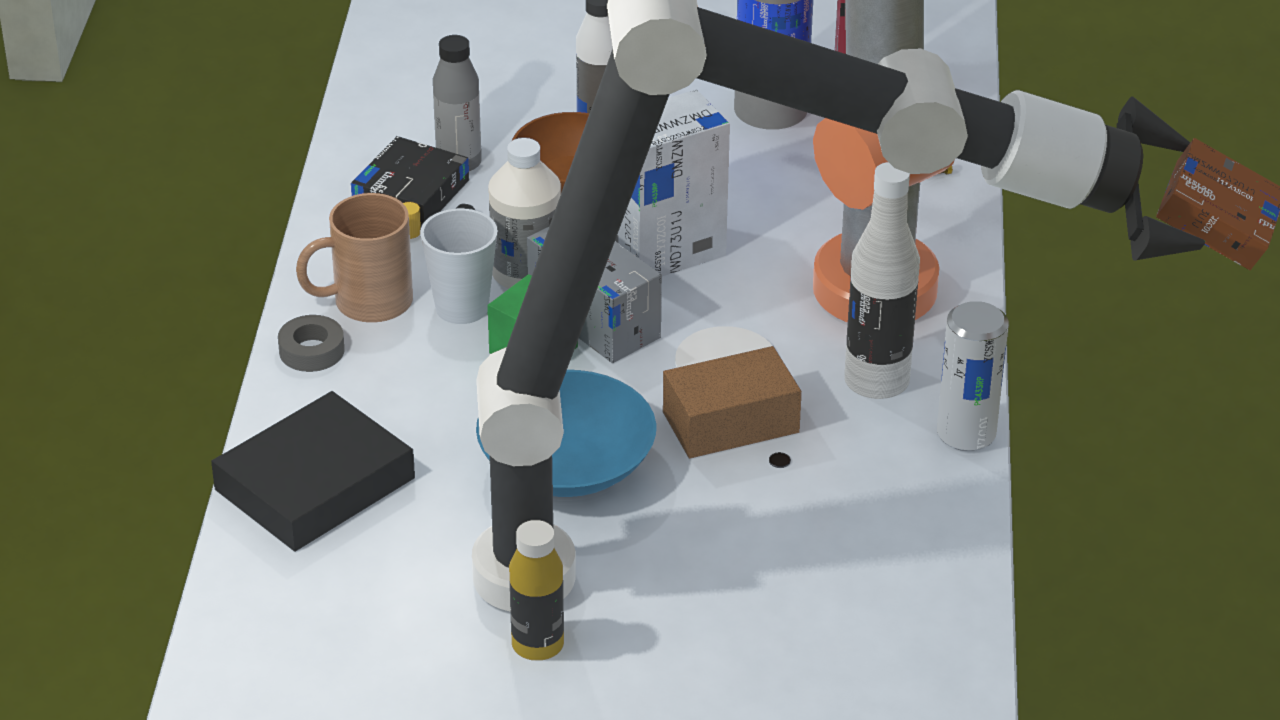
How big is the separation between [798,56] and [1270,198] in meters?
0.406

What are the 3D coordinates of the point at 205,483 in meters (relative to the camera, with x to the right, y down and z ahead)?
(-0.553, 0.157, 3.716)

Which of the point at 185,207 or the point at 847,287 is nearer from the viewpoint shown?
the point at 847,287

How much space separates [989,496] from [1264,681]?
104.7 cm

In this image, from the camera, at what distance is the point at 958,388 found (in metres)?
2.541

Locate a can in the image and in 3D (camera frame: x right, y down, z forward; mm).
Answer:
(972, 375), at (288, 13, 2527)

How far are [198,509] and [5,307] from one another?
0.512 metres

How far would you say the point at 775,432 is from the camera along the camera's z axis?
2.593 meters

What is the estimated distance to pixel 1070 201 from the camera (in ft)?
7.268

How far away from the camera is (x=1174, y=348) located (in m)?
3.936

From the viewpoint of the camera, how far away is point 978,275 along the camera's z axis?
109.57 inches

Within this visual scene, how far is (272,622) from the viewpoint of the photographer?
7.930 ft

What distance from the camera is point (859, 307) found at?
8.488 ft

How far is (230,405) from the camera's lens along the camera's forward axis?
3834 mm

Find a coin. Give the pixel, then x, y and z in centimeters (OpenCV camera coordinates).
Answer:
(779, 460), at (12.3, 8.9, 257.3)

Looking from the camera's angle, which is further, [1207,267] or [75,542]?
[1207,267]

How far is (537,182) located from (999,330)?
0.468m

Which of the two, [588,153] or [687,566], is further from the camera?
[687,566]

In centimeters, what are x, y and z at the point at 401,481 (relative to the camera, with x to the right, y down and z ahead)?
(-20.8, 10.6, 254.3)
